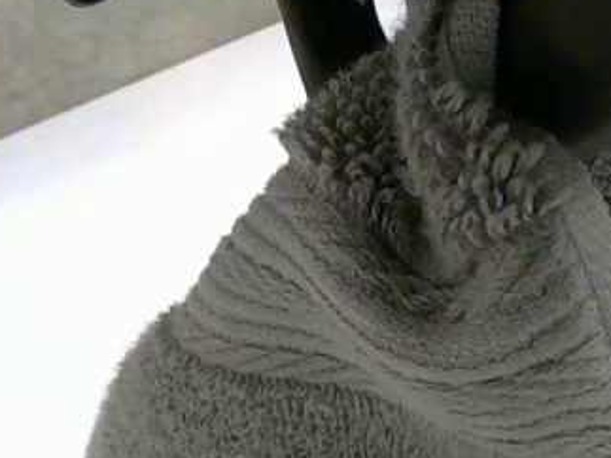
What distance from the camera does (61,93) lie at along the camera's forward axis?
67.9 cm

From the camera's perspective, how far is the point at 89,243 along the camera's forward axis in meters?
0.485

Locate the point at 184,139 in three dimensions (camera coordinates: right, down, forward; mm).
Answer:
(-90, -68, 572)

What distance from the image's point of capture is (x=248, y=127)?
0.558 meters

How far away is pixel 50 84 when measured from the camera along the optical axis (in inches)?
26.53

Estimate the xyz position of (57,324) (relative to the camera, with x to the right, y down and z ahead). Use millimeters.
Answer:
(-132, 51, 423)

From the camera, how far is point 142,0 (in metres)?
0.671

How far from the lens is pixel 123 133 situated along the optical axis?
0.608 m

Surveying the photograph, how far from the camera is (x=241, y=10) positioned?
0.703 m

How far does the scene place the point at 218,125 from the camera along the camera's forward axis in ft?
1.885

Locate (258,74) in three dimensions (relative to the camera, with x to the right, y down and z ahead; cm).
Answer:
(-3.9, -13.0, 62.9)

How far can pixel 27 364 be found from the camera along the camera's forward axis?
40.2cm
